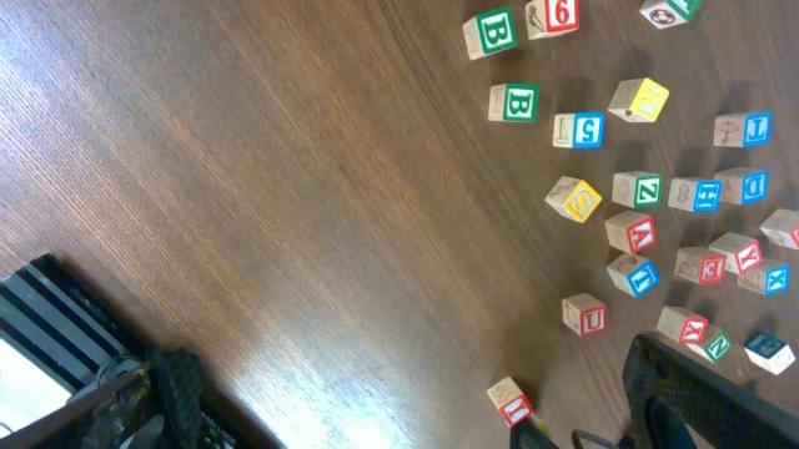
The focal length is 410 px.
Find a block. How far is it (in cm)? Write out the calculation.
Location: (572, 198)
Edge pixels: (556, 184), (591, 212)
Span in the image = √((591 − 556)² + (212 − 184)²) = 45 px
Real span ≈ 4.1 cm
Distance from the camera = focal length × real span / span in the image = 410 × 4.1 / 45 = 37.4 cm
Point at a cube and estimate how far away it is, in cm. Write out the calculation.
Location: (490, 30)
Edge pixels: (465, 40), (513, 26)
Span in the image = √((513 − 465)² + (40 − 26)²) = 50 px
Real span ≈ 3.9 cm
Distance from the camera = focal length × real span / span in the image = 410 × 3.9 / 50 = 32.0 cm
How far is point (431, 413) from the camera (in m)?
0.431
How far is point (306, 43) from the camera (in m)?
0.320
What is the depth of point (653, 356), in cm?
8.0
